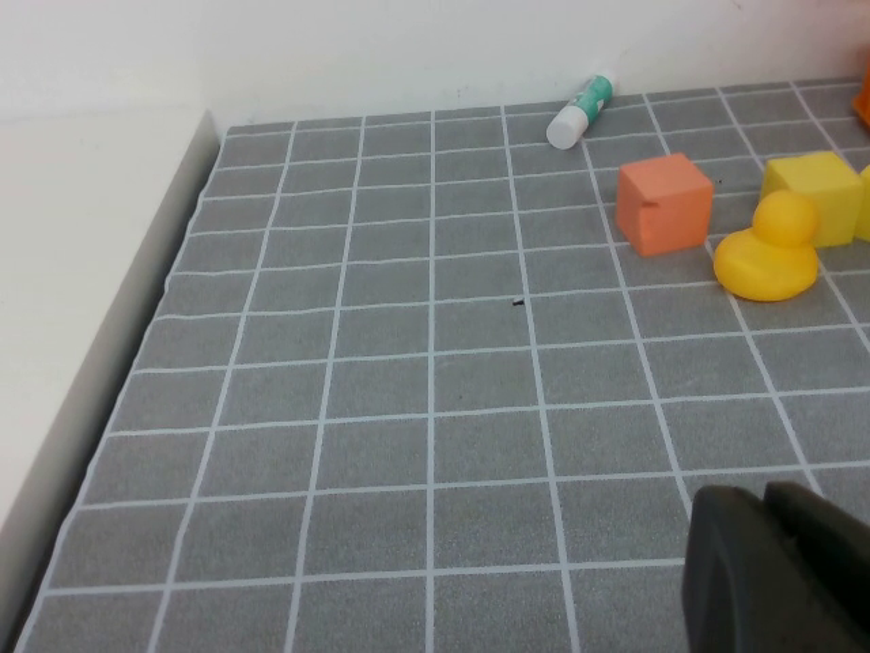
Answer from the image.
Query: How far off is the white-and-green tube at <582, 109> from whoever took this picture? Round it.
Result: Roughly 58 cm.
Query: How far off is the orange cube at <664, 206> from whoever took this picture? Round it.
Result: Roughly 44 cm.
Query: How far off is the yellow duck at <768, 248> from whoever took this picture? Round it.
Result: Roughly 41 cm.
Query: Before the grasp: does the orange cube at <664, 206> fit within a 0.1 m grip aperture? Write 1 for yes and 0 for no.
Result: 1
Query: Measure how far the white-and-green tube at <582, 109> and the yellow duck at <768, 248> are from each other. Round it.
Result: Around 21 cm, point to point.
